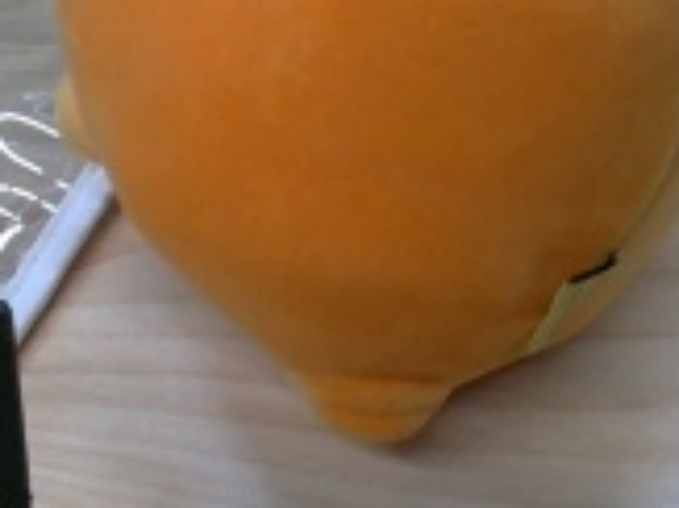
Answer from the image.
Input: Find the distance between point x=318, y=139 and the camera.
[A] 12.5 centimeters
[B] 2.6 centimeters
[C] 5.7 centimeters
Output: [A] 12.5 centimeters
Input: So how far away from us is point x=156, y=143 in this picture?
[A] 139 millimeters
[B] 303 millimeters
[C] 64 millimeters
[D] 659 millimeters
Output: [A] 139 millimeters
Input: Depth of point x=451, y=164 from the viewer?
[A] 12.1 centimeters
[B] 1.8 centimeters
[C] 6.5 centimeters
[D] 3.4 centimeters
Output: [A] 12.1 centimeters
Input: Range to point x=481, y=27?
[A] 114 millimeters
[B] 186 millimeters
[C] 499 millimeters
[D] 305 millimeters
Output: [A] 114 millimeters
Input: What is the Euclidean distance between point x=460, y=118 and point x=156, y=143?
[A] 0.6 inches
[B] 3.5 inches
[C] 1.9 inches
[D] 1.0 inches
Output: [C] 1.9 inches
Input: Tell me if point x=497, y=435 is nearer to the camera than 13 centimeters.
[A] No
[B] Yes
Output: [A] No
